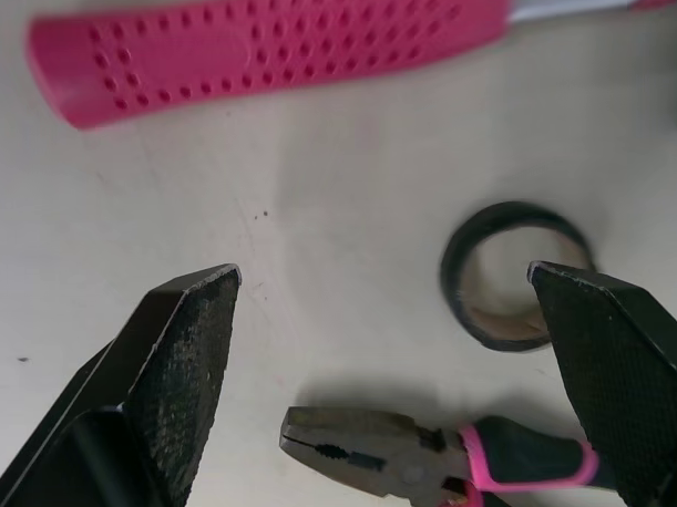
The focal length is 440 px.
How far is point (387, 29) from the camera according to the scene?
97mm

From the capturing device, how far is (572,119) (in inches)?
4.44

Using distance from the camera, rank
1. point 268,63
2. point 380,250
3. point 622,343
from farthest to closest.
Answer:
point 380,250
point 268,63
point 622,343

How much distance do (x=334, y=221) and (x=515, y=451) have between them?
92 millimetres

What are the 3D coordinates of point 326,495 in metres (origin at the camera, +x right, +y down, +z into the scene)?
(-0.004, 0.083, 0.149)

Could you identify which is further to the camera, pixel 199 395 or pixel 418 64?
pixel 418 64

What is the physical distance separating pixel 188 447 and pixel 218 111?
76 millimetres

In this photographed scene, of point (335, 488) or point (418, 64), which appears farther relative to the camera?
point (335, 488)

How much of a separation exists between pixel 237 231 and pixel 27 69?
61mm

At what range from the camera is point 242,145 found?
11.1 cm

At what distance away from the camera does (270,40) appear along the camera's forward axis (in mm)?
97

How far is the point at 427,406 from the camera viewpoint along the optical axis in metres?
0.140

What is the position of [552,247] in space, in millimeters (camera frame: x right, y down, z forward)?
(62, -2, 124)

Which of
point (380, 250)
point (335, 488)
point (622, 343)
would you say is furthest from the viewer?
point (335, 488)

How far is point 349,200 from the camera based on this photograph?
0.117 metres

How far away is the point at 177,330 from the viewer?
0.223ft

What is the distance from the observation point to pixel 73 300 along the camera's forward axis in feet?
0.397

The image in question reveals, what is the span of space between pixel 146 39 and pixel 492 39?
0.253ft

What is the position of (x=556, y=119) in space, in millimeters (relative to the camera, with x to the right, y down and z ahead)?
(57, -35, 113)

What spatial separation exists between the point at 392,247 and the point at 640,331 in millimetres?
67

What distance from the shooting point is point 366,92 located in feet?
0.354

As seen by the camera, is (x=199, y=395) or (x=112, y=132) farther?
(x=112, y=132)
